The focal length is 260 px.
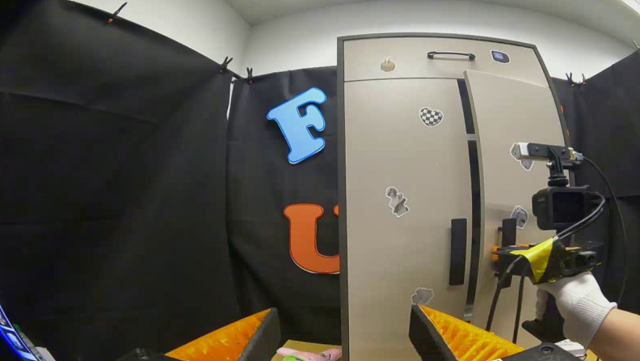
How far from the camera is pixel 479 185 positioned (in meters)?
0.439

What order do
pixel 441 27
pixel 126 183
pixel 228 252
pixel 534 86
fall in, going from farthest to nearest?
pixel 441 27 > pixel 228 252 > pixel 126 183 > pixel 534 86

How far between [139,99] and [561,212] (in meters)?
1.080

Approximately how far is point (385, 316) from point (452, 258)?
0.648 feet

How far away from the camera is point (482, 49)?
1.528 ft

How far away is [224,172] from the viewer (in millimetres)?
1032

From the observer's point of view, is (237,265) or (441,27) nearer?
(237,265)

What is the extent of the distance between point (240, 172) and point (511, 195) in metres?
0.984

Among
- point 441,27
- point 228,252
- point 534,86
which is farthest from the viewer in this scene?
point 441,27

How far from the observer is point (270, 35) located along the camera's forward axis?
1664mm

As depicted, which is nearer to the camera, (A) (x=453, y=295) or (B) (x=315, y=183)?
(A) (x=453, y=295)

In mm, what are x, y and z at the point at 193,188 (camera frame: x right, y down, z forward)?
(-477, 28, 891)

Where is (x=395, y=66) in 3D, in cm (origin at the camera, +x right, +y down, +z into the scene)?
(16.2, -29.5, 51.6)

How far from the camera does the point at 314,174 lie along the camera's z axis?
1.019 m

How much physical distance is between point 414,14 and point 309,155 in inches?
56.31

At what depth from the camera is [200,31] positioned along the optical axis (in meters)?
1.271

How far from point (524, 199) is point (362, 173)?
1.124 feet

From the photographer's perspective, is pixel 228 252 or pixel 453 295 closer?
pixel 453 295

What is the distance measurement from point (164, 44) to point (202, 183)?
2.162 feet

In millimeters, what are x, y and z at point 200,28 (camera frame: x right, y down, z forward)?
(-799, -1121, 1272)

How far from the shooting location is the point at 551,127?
1.244 feet

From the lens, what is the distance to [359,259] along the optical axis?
48.4cm

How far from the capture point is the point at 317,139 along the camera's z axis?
103.6 centimetres
